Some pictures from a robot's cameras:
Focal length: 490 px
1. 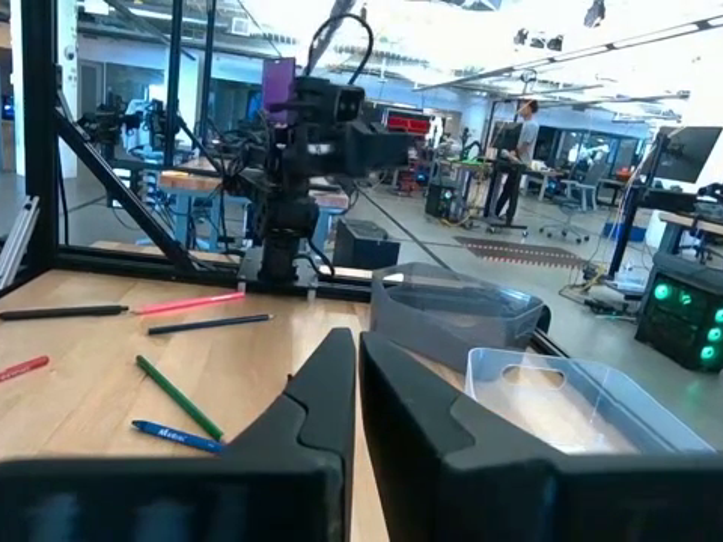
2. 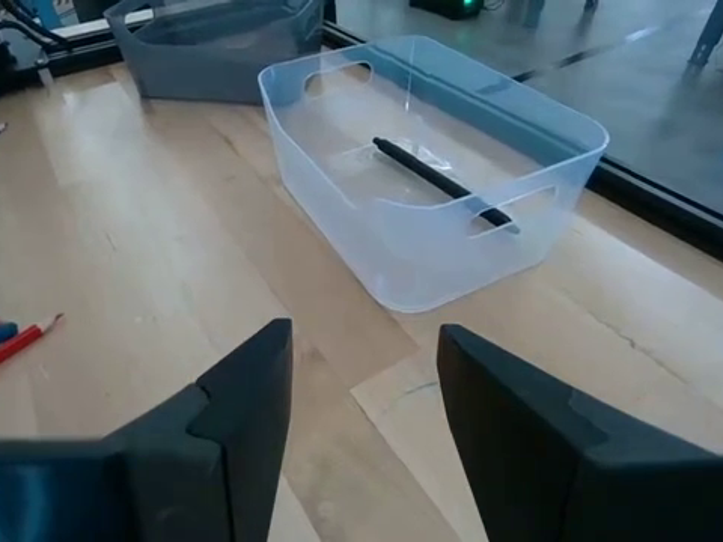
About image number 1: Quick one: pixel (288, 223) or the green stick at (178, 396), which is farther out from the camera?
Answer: Pixel (288, 223)
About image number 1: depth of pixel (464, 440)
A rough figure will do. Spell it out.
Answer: Six centimetres
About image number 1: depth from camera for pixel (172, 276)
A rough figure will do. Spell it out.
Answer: Seventy-four centimetres
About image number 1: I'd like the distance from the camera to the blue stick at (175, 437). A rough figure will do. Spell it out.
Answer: Thirty-eight centimetres
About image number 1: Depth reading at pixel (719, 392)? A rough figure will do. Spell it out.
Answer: Two hundred ninety-two centimetres
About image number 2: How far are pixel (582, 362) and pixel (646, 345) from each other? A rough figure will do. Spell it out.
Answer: Four centimetres
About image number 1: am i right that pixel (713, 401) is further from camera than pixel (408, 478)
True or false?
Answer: True
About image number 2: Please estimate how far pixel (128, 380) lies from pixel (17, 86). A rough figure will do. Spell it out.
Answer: Forty-six centimetres
